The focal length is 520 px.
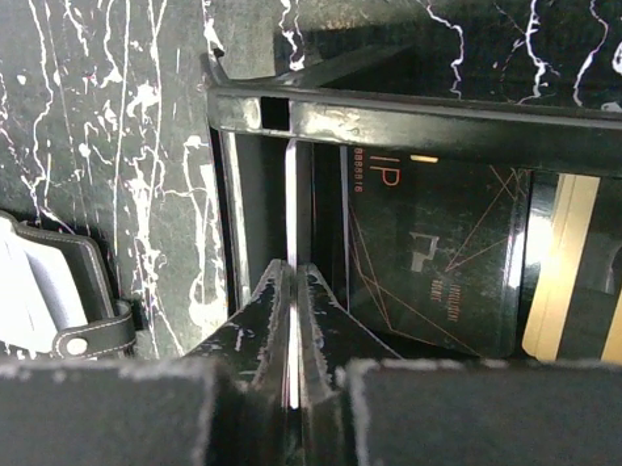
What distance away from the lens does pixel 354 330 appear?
9.4 centimetres

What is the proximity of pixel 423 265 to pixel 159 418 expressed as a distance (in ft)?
0.511

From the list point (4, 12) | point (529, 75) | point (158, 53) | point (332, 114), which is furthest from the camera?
point (4, 12)

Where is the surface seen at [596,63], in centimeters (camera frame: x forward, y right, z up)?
(14.2, 8.0, 4.7)

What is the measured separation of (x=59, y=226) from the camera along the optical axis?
0.947ft

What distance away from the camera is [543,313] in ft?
0.562

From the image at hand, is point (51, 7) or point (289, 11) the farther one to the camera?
point (51, 7)

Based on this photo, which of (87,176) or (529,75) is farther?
(87,176)

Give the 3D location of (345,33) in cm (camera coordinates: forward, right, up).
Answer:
(16.9, 1.2, 6.7)

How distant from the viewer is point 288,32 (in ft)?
0.584

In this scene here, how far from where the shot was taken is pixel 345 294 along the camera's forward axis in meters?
0.198

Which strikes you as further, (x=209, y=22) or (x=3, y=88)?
(x=3, y=88)

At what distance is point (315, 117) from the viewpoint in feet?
0.326

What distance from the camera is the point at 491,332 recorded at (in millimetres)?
181

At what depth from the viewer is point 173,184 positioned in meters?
0.234

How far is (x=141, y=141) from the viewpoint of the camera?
23.2 cm

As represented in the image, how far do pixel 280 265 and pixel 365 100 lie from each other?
58mm

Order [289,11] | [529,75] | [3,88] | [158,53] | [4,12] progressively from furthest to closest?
[3,88]
[4,12]
[158,53]
[289,11]
[529,75]

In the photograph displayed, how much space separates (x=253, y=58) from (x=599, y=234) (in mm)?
130

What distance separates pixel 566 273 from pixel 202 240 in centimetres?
15.3

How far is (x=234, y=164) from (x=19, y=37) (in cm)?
18.0

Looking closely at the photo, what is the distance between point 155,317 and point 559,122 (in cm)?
24.6

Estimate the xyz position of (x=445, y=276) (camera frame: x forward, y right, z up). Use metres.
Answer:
(0.179, 0.046, -0.015)
